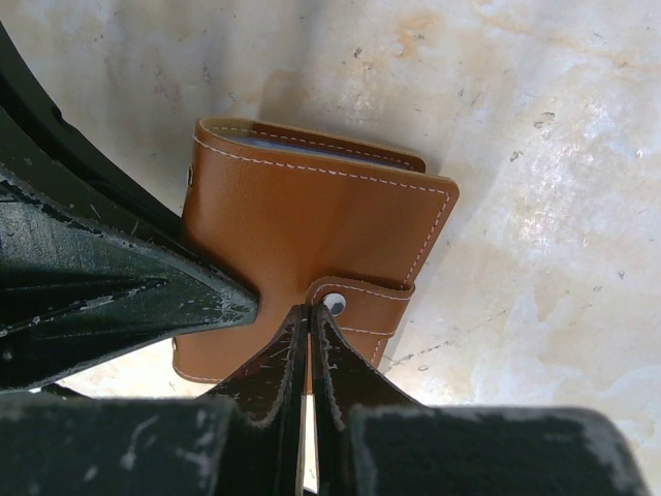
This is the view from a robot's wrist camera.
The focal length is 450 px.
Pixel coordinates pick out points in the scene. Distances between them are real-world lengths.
**Can you estimate how far the spot at pixel (182, 62) is from the spot at pixel (22, 75)? Reply in plain English.**
Somewhere around 2.4 in.

**Can you estimate how far the spot at pixel (593, 67) is from the flat cover at pixel (297, 217)? Reply in plain English.**
Somewhere around 3.8 in.

**Can you estimate how far the spot at pixel (594, 264) is from the spot at pixel (172, 250)? Reply in plain English.**
Somewhere around 5.4 in.

**Can you estimate how far the spot at pixel (641, 359) is from the spot at pixel (40, 239)? Reply in plain English.**
Somewhere around 7.7 in.

**What's the distance from my viewpoint to the flat cover at pixel (297, 217)? Reply in plain English.**
5.3 in, roughly.

**What's the camera depth reading for the spot at pixel (594, 264)? Reply in plain English.**
I'd say 6.0 in.

**How far into the scene is the spot at pixel (593, 67), counting from the camera? Reply in plain English.**
Somewhere near 5.2 in.

**What depth would a depth sensor at the camera report for the spot at pixel (22, 75)? Reply in plain English.**
4.3 in from the camera.

